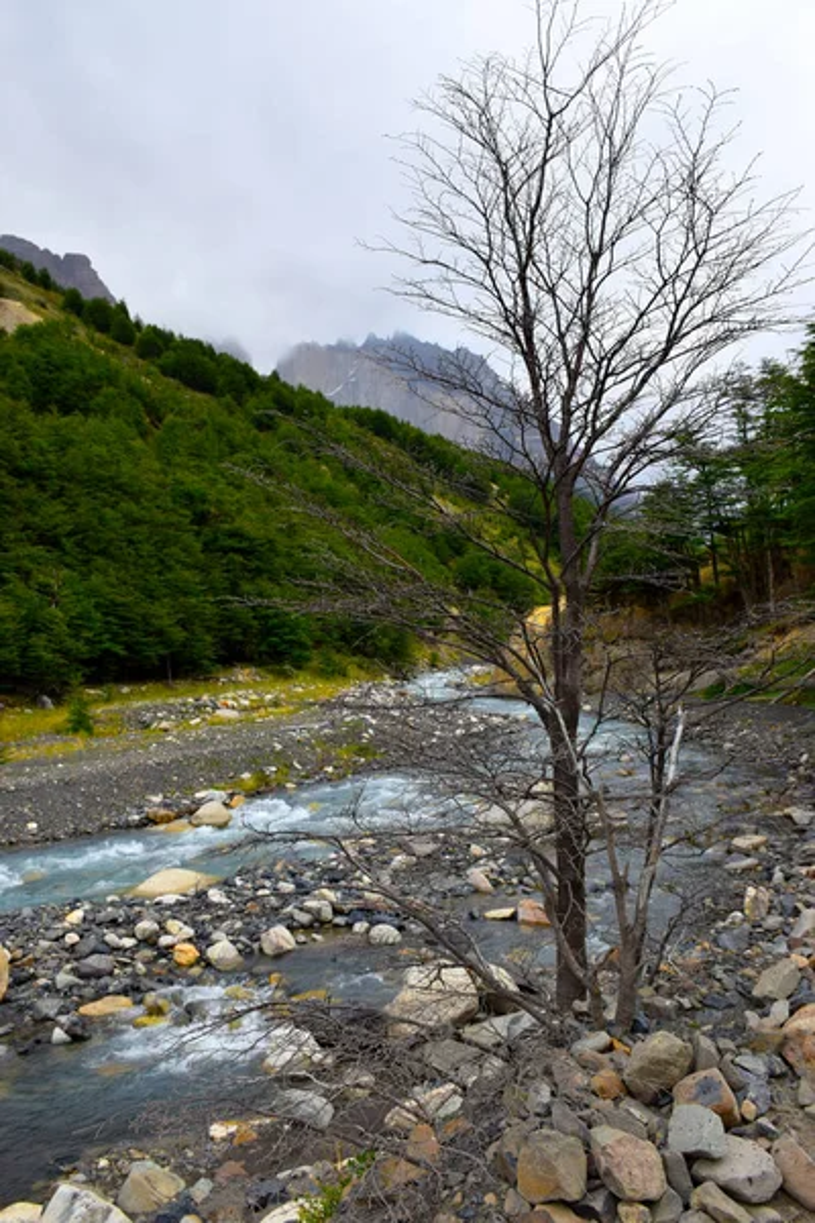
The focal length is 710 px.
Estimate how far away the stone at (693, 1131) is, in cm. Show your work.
Endpoints: (667, 1135), (726, 1135)
Real span ≈ 27.0 cm
Apparent span = 726 - 667 = 59 px
Depth = focal length * real span / apparent span = 710 * 27.0 / 59 = 324.9 cm
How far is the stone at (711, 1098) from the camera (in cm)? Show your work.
Endpoints: (673, 1100), (737, 1100)
Real span ≈ 30.8 cm
Apparent span = 737 - 673 = 64 px
Depth = focal length * real span / apparent span = 710 * 30.8 / 64 = 341.7 cm
